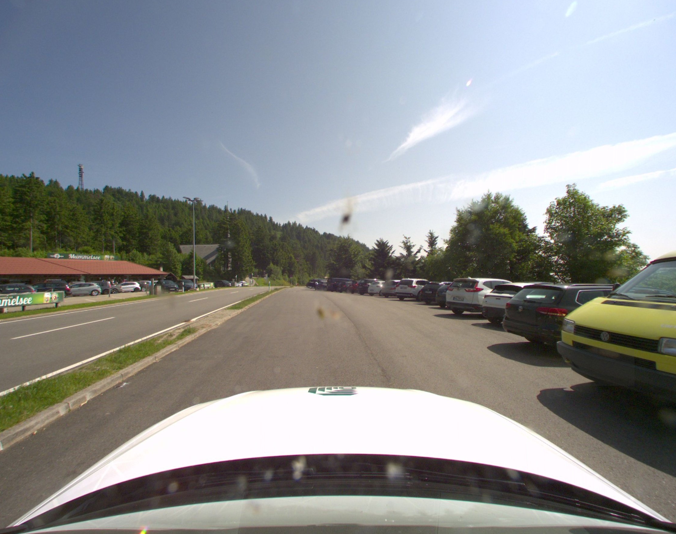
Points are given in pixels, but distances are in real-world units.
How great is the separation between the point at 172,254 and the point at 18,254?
26832 millimetres

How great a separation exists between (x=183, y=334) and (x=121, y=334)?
88.1 inches

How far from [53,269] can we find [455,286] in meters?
64.4

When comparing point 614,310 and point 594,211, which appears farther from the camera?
point 594,211

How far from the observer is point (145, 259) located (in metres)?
77.5

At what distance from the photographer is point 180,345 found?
248 inches

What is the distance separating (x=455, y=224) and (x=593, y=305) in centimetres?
2637

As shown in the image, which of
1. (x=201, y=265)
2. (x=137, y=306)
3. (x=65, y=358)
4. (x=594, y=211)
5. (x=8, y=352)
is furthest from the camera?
(x=201, y=265)

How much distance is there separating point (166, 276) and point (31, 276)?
23137mm

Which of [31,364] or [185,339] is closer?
[31,364]

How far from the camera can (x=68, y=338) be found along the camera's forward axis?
23.9ft

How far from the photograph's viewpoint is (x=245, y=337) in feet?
24.7

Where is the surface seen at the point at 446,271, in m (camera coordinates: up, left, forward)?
(-0.43, -10.32, 28.52)

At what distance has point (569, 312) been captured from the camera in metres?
4.25

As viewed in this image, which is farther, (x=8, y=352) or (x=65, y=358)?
(x=8, y=352)

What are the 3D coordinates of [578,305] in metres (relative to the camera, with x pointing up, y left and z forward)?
(-0.55, -3.42, 4.28)

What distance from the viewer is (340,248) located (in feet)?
167

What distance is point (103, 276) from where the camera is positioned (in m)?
56.2

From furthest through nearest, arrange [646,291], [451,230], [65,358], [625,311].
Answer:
[451,230] > [65,358] > [646,291] > [625,311]

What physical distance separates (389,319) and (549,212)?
2050 cm

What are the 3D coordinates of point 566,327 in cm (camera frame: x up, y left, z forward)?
(-86, -324, 426)

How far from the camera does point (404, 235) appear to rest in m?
43.8

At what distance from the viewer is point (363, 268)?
5047cm
